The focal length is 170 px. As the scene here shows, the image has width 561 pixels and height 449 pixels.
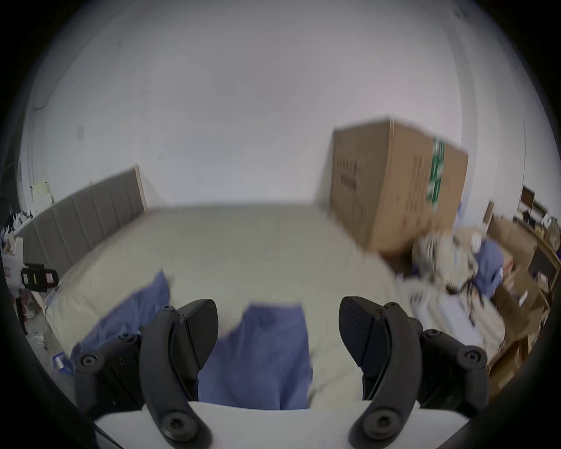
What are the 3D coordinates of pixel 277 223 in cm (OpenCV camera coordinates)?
(-1.7, -1.2, 101.4)

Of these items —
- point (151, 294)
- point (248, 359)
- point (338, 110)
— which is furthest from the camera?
point (338, 110)

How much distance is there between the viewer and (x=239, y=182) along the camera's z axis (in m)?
1.127

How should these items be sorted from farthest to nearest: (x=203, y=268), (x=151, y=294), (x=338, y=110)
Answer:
(x=338, y=110), (x=203, y=268), (x=151, y=294)

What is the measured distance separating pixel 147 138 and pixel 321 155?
1.360 m

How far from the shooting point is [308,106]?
90.0cm

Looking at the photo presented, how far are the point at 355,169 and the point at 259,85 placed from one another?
81.5 centimetres

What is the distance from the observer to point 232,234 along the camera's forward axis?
878 mm

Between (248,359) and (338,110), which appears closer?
(248,359)

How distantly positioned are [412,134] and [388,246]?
457 mm

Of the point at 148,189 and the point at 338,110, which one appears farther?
the point at 148,189

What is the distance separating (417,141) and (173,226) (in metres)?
1.345

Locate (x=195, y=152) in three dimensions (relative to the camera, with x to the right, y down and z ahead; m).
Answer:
(-0.606, -0.513, 1.020)

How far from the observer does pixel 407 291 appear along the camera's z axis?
48.5 cm

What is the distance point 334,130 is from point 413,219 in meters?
0.763

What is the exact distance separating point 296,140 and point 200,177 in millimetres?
719

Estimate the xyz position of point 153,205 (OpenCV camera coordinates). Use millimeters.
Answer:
(-1108, -170, 1182)

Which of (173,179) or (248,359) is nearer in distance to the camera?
(248,359)

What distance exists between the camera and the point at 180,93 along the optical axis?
80.7cm

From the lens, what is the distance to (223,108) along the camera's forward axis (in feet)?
2.932

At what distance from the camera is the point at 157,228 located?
0.916m

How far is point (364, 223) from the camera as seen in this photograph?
2.137 ft

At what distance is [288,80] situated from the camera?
81.4 cm
